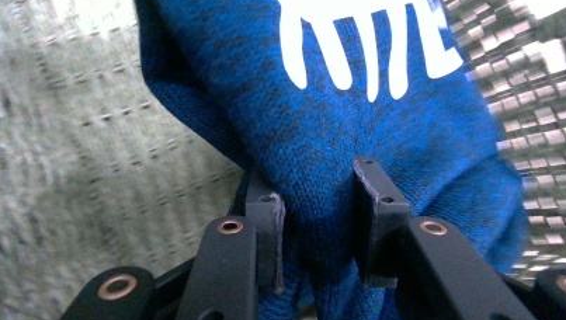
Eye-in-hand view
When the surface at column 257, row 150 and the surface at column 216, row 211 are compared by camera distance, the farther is the surface at column 216, row 211.
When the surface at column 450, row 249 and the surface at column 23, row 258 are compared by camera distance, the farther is the surface at column 23, row 258.
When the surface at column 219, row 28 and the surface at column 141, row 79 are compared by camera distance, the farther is the surface at column 141, row 79.
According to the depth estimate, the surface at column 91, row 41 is 6.7 inches from the camera.
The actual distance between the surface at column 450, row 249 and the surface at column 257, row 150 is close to 2.0 inches.
